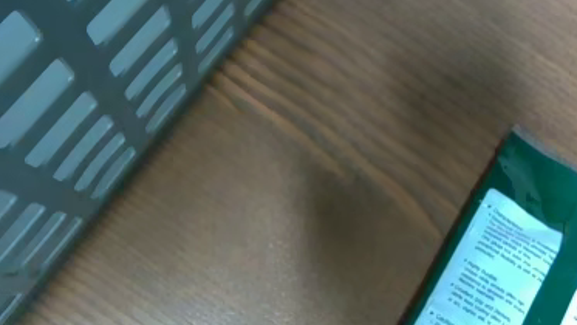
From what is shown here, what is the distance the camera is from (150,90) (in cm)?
20.8

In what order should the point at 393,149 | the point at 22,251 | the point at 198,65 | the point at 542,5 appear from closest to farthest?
the point at 22,251 → the point at 198,65 → the point at 393,149 → the point at 542,5

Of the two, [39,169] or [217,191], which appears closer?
[39,169]

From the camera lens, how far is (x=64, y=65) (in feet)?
0.473

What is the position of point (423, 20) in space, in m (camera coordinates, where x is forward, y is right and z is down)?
(0.315, 0.086, -0.090)

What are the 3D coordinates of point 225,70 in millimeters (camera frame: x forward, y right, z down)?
(304, -35, -53)

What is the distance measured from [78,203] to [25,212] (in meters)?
0.039

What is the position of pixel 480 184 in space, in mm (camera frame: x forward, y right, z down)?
(281, 112, 13)

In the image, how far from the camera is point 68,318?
0.265 m

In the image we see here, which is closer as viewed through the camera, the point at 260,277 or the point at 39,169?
the point at 39,169

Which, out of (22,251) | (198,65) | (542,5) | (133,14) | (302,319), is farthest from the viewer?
(542,5)

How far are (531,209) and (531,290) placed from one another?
0.154 ft

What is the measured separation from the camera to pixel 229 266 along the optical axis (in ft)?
0.892

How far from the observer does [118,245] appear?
275 mm

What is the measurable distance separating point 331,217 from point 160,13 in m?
0.147

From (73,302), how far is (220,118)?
12.1cm

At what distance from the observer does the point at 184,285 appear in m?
0.269

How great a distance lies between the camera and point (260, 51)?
0.308 meters

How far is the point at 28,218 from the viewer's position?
0.181 metres

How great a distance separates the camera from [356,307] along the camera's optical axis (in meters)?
0.265

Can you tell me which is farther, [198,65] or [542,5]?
[542,5]

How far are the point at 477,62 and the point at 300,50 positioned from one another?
0.363 ft

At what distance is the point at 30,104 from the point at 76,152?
4.4 cm
